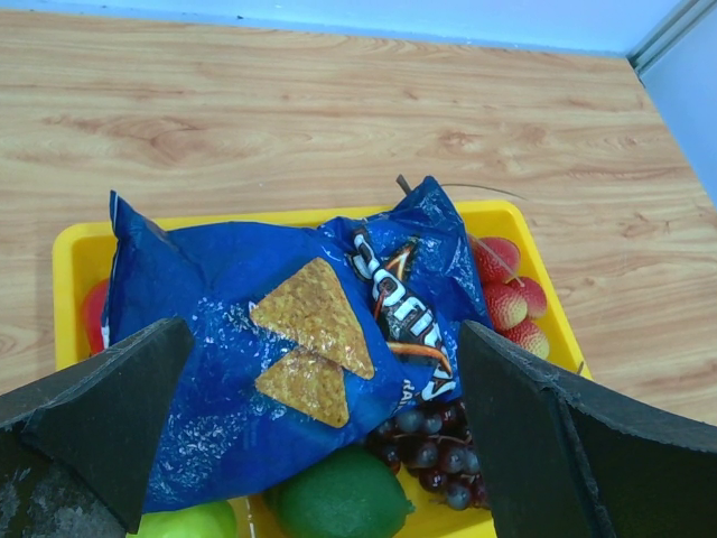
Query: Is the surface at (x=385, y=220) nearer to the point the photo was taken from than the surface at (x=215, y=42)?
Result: Yes
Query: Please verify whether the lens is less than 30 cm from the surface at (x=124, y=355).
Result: Yes
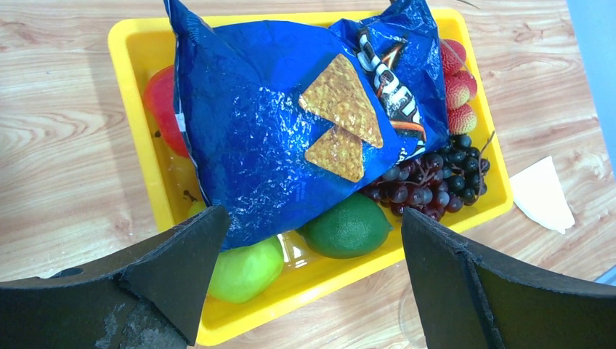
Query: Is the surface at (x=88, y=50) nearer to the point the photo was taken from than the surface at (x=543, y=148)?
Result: Yes
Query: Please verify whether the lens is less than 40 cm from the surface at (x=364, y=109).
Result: Yes
